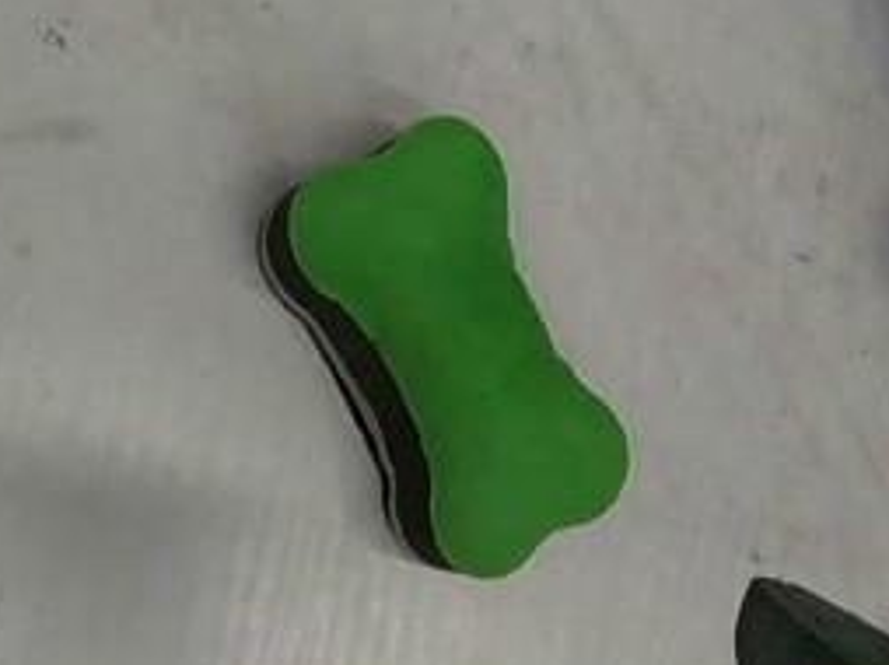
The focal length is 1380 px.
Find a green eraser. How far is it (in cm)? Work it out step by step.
Pixel: (390, 257)
Opposite edges: (356, 162), (544, 538)
Span in the image = sqrt((544 - 356)^2 + (538 - 162)^2) = 420 px
Real span ≈ 6.8 cm
Distance from the camera = focal length * real span / span in the image = 1380 * 6.8 / 420 = 22.3 cm
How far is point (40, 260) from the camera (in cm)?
21.2
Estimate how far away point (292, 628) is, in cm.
23.0
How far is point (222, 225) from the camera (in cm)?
22.4
